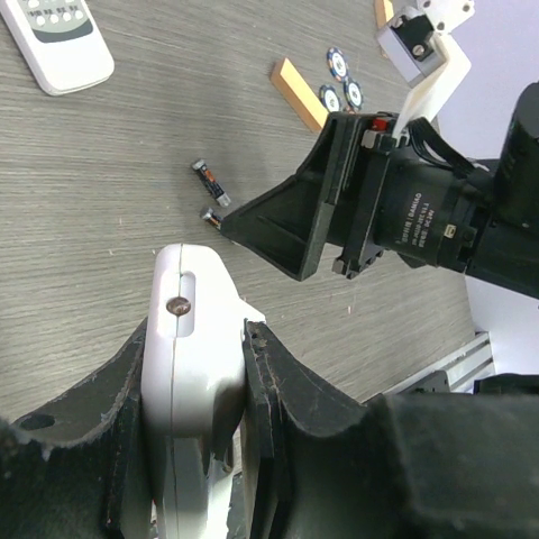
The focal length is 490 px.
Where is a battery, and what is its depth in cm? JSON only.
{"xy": [200, 167], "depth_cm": 37.4}
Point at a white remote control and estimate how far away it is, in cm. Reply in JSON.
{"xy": [52, 25], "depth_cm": 28.7}
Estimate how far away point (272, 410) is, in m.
0.083
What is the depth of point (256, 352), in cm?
11.4
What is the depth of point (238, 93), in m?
0.427
